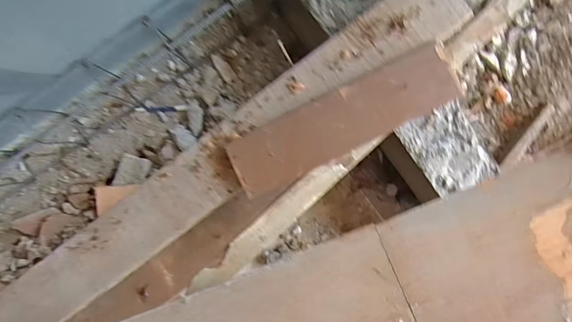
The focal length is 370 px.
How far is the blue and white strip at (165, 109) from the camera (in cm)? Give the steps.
Edges: (134, 109), (189, 108)
Physical size: about 15.0 cm
Size in pixels = sqrt((189 - 134)^2 + (109 - 108)^2) = 55 px
Depth = focal length * physical size / size in pixels = 370 * 15.0 / 55 = 100.9 cm
